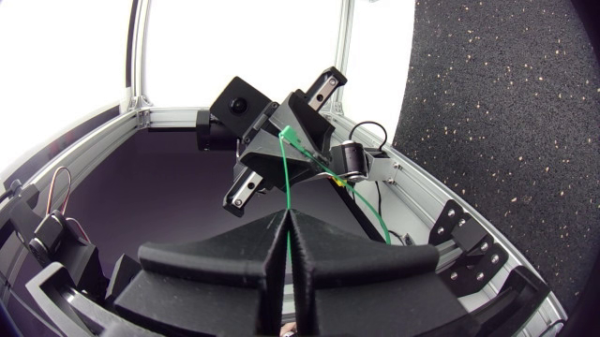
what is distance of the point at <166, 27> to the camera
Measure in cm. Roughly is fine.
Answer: 56 centimeters.
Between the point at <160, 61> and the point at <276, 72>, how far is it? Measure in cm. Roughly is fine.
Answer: 44 centimeters.
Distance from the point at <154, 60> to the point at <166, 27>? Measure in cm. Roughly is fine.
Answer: 13 centimeters.
